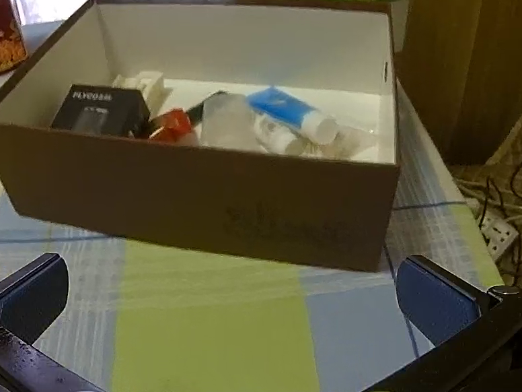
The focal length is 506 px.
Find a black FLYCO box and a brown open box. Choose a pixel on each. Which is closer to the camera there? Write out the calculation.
Black FLYCO box: at (103, 107), depth ≈ 44.9 cm
Brown open box: at (194, 204), depth ≈ 36.3 cm
Compare the depths: 36.3 < 44.9
Closer: brown open box
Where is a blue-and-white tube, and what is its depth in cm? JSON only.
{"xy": [291, 110], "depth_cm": 48.4}
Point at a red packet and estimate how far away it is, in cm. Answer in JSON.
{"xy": [172, 125], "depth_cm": 48.2}
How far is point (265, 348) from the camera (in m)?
0.330
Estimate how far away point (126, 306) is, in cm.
36.3
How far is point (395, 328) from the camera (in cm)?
33.2
